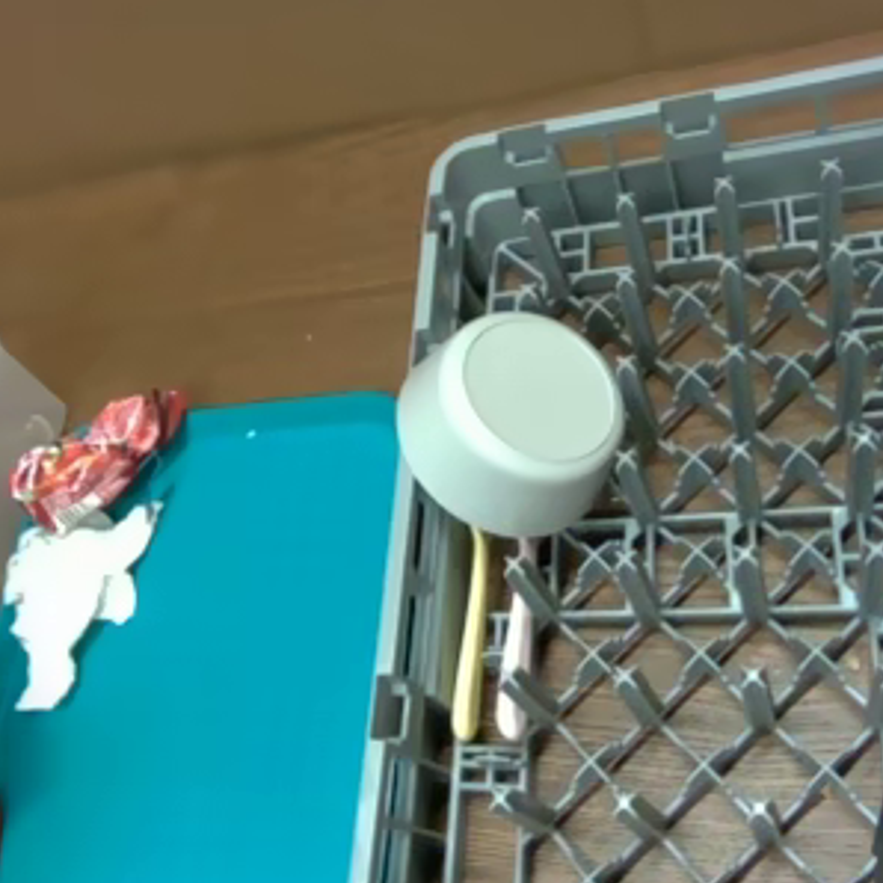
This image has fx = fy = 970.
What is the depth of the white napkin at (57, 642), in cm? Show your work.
Actual size: about 12.1 cm
Opposite edges: (41, 709), (87, 525)
Size in pixels = sqrt((87 - 41)^2 + (709 - 525)^2) = 190 px
Depth = focal length * actual size / size in pixels = 970 * 12.1 / 190 = 61.8 cm
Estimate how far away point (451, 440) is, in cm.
45.6
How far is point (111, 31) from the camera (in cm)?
69.0
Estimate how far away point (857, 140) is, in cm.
52.8
